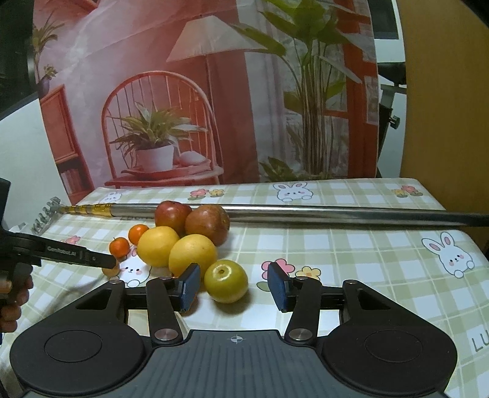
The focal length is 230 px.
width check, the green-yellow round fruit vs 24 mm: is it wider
Yes
